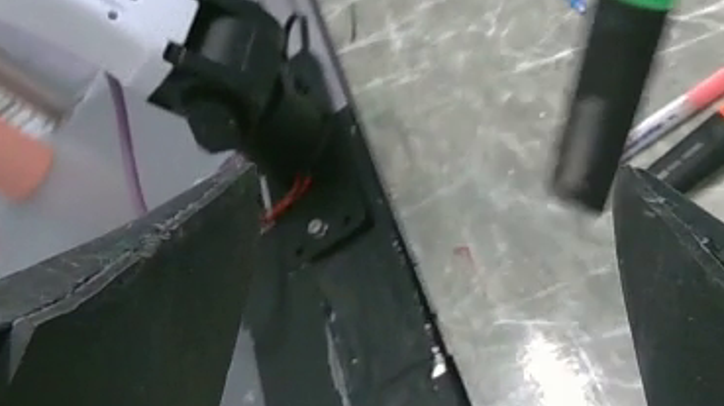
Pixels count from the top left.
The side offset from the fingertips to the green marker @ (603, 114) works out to 5 cm to the right.
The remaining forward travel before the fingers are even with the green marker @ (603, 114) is 7 cm.
